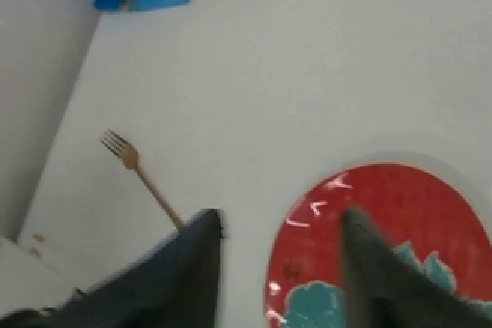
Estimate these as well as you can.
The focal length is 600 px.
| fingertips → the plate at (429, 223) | 35cm |
